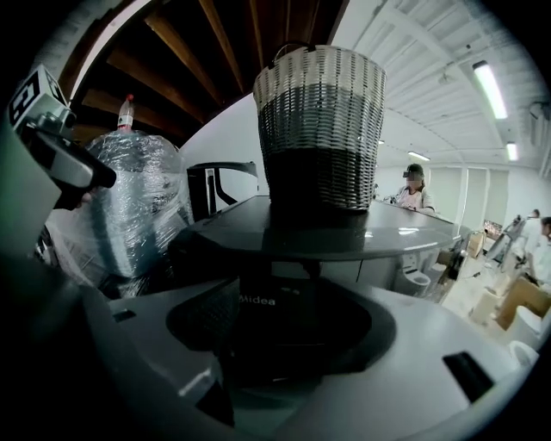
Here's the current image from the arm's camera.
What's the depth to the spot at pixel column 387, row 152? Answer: Approximately 340.3 centimetres.
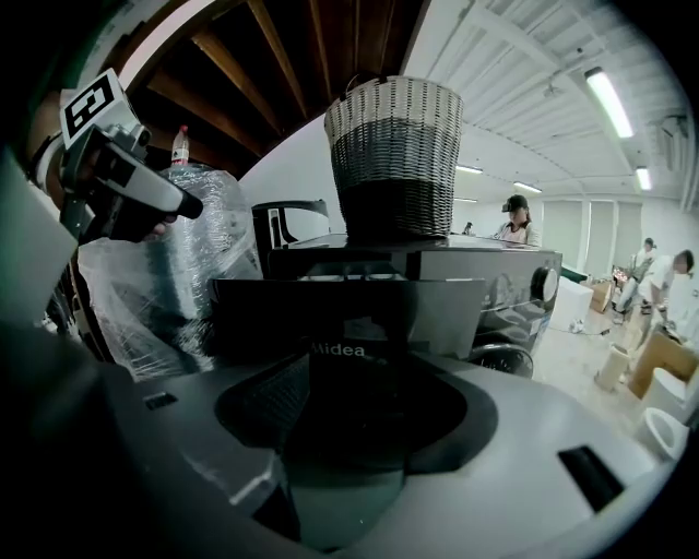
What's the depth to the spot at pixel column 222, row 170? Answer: Approximately 39.3 centimetres.
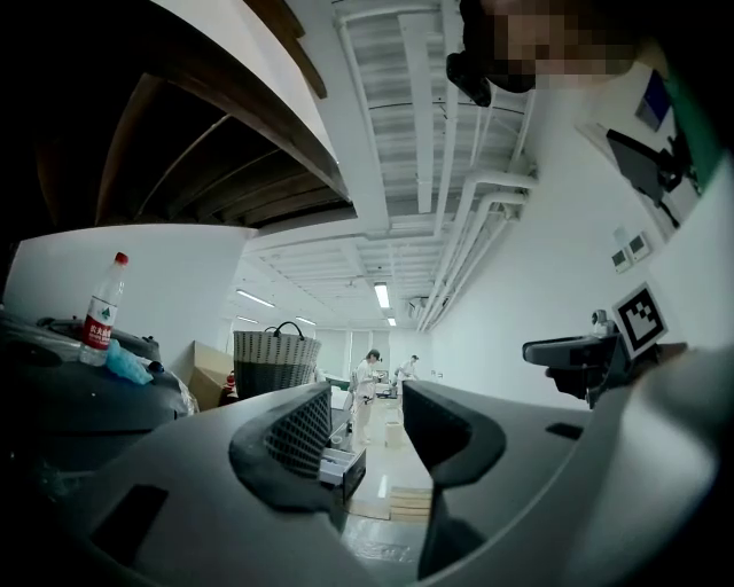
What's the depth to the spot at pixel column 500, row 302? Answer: Approximately 151.6 centimetres.
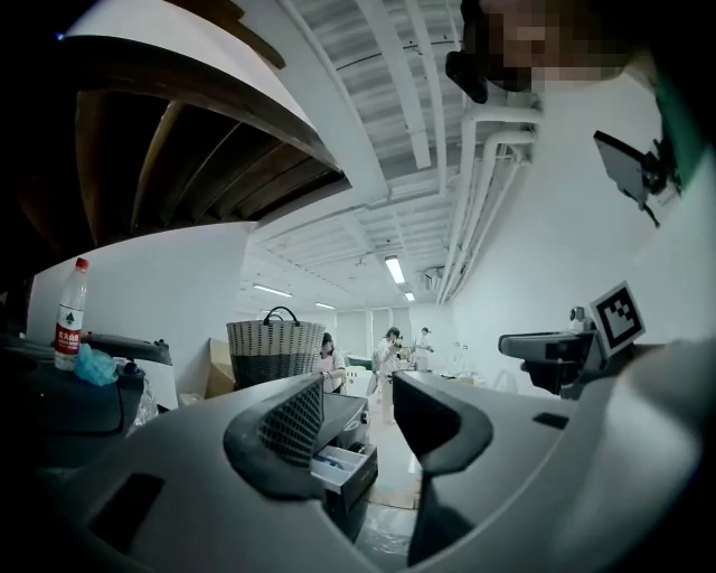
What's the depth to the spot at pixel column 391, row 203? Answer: Approximately 139.2 centimetres.
